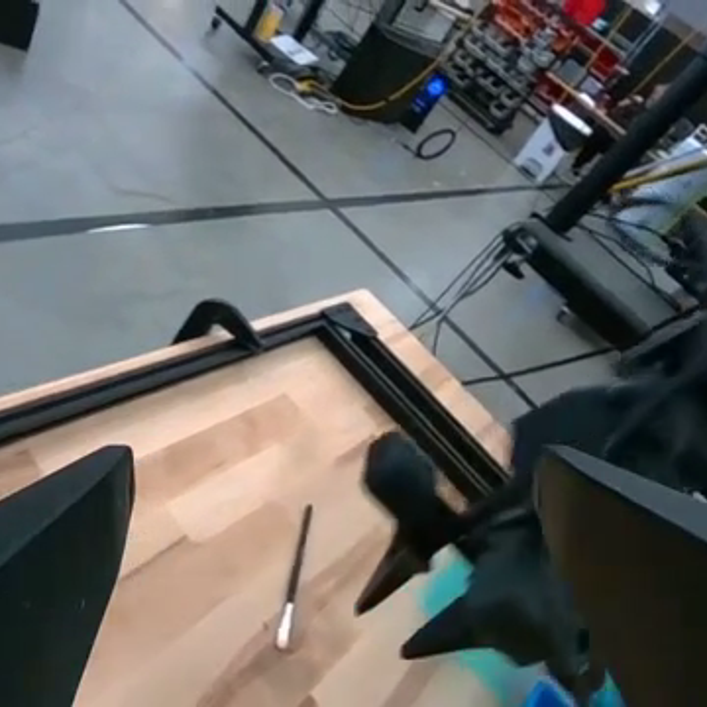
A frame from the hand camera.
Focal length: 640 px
What would it take, sideways and vertically, for the arm to point at the thin paintbrush @ <291, 590>?
Left 0.2 centimeters, then down 29.0 centimeters.
Along the gripper's pointing direction, how far is the fingertip plane from the thin paintbrush @ <291, 590>?
31.7 centimeters.
